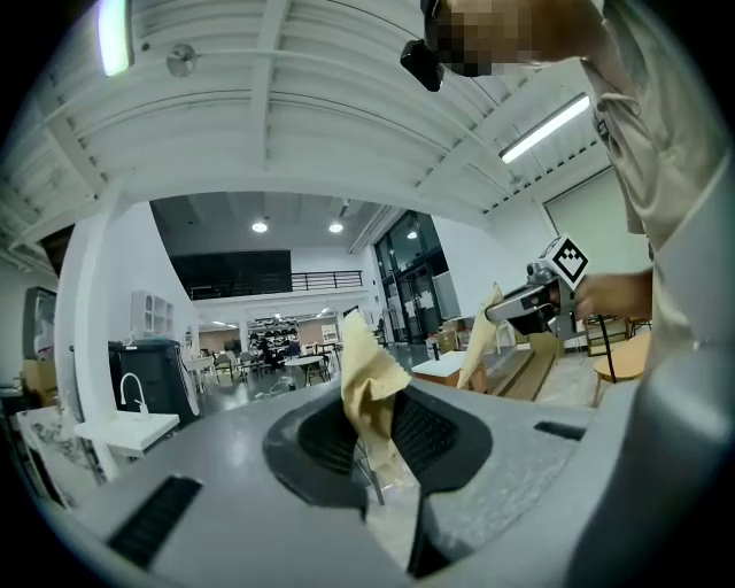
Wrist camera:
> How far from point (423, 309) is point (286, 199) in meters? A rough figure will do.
6.3
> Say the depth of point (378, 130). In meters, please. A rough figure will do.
1.3
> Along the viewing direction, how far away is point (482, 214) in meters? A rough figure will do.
3.0
